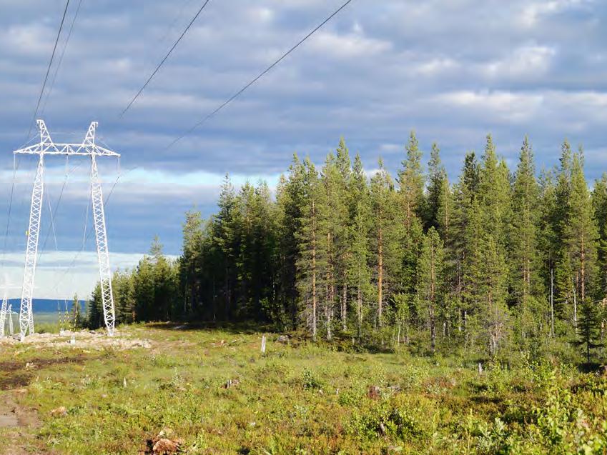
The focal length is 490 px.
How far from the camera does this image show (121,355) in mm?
39385

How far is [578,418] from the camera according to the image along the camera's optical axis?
302 inches

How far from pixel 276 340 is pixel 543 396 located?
43490 mm

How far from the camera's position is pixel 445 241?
2411 inches

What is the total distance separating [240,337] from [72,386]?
3255cm

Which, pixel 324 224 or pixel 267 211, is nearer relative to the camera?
pixel 324 224

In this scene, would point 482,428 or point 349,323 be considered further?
point 349,323

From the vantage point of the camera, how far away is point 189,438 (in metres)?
14.8

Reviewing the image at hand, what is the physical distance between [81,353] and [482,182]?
2236 inches

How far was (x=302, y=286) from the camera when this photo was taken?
53875 millimetres

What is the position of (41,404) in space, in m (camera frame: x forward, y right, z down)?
(22.30, -11.82, 8.01)

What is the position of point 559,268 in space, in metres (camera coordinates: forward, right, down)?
(61.61, 31.91, 5.08)

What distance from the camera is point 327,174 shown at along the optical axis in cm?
5910

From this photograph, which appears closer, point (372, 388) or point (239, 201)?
point (372, 388)

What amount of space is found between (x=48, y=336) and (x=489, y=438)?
4980 centimetres

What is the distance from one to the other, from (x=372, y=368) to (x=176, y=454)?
21.8 m

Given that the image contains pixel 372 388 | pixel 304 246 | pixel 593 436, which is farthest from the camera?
pixel 304 246

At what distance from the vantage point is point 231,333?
6383 centimetres

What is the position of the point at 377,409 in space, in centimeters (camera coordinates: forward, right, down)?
(1426, 215, 526)

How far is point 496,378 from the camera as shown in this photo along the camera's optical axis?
21.1 metres

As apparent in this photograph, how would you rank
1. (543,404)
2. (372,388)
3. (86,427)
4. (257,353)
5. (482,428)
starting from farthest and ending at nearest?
(257,353)
(372,388)
(86,427)
(543,404)
(482,428)

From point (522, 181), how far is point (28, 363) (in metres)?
72.2

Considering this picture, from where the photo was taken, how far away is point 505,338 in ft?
145
